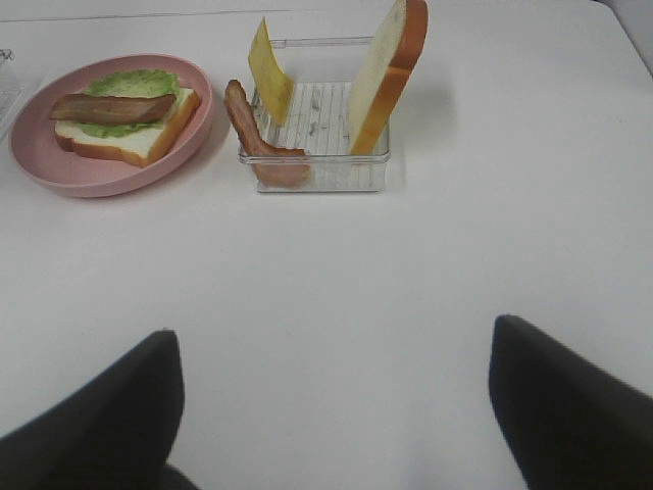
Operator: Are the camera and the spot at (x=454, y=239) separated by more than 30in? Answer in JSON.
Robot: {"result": false}
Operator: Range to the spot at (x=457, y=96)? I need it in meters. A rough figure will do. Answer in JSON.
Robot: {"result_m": 0.55}
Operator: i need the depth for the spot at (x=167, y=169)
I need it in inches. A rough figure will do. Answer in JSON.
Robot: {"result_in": 19}
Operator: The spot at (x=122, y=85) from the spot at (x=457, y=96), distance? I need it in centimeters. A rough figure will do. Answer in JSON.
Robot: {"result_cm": 36}
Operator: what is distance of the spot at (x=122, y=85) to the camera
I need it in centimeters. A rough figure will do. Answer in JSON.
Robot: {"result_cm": 56}
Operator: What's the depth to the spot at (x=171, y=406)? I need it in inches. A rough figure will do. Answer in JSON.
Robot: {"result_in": 4}
